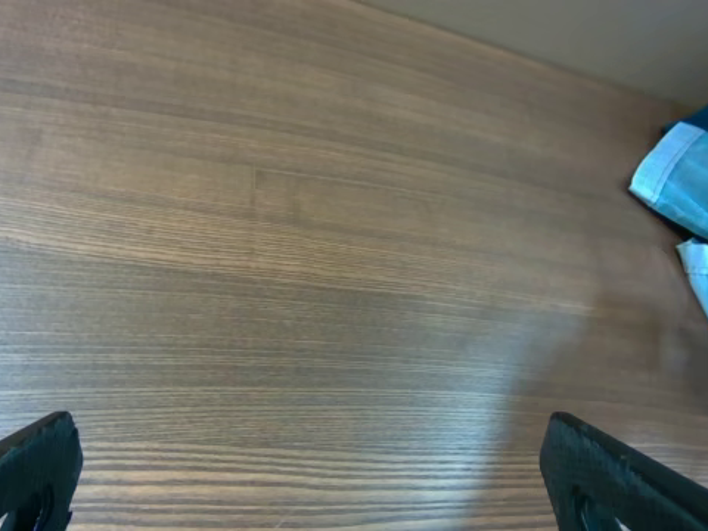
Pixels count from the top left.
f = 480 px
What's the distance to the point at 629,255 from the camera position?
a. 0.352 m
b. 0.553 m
b. 0.553 m
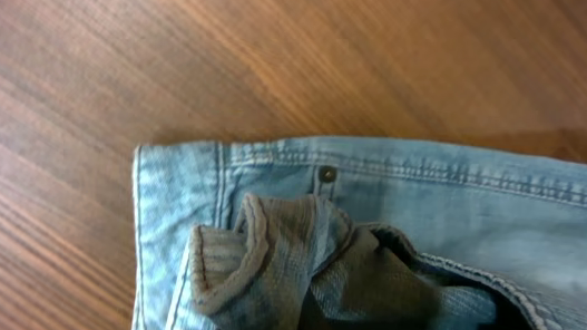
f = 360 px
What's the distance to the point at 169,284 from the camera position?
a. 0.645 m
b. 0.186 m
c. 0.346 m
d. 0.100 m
b. 0.186 m
